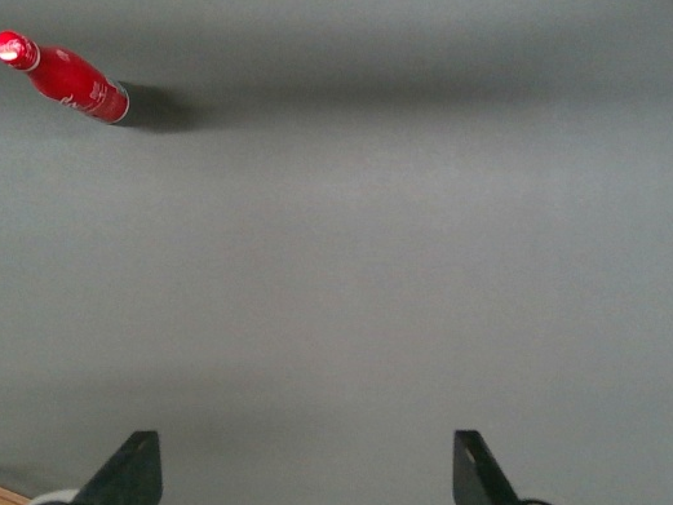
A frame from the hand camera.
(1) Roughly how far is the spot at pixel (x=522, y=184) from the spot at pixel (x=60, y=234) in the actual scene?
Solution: Roughly 0.53 m in a straight line.
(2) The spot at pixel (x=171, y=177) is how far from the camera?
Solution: About 0.58 m.
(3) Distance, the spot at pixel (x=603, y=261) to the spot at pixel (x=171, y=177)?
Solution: The distance is about 0.52 m.
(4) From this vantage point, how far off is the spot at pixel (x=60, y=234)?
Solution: About 0.59 m.
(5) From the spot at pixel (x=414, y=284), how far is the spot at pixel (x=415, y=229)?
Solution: Straight line: 0.07 m.
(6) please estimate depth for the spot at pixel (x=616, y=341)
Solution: The depth is 0.63 m.
